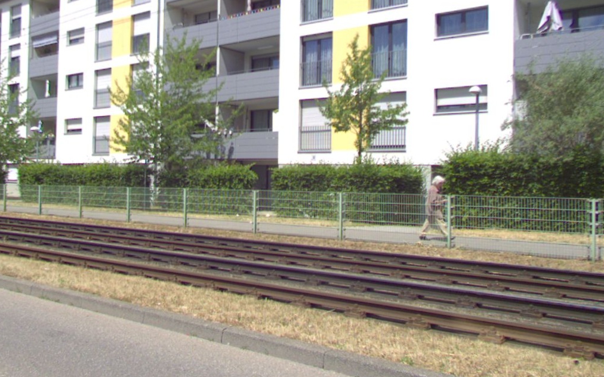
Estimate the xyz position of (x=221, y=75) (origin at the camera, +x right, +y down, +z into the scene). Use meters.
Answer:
(-4.00, -5.43, 28.88)

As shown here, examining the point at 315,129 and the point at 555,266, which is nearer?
the point at 555,266

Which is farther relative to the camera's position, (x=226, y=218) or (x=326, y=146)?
(x=326, y=146)

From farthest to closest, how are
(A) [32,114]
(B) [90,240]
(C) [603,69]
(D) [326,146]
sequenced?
(A) [32,114], (D) [326,146], (C) [603,69], (B) [90,240]

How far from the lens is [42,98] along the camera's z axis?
128ft

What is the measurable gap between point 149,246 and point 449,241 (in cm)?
651

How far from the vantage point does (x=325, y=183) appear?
805 inches

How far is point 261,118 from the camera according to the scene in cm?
3048

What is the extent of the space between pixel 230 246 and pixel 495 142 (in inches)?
465

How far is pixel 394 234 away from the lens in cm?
1505

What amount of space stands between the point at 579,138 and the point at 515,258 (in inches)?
266

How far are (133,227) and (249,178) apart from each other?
6.16 m

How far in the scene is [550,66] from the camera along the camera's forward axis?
684 inches

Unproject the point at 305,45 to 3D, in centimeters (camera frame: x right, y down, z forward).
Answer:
(9, -613, 2624)

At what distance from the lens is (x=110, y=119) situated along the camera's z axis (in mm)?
33107

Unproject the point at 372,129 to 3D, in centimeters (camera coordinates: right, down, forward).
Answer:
(231, -197, 2076)

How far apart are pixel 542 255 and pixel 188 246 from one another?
6.85m

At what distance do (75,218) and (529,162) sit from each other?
46.3ft

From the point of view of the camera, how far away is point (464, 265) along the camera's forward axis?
11061mm

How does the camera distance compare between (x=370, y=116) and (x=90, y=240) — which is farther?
(x=370, y=116)

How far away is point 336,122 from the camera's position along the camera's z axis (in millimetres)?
20525

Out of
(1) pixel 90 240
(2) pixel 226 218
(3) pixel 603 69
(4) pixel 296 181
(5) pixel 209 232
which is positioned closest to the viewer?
(1) pixel 90 240

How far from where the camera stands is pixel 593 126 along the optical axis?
53.2 ft
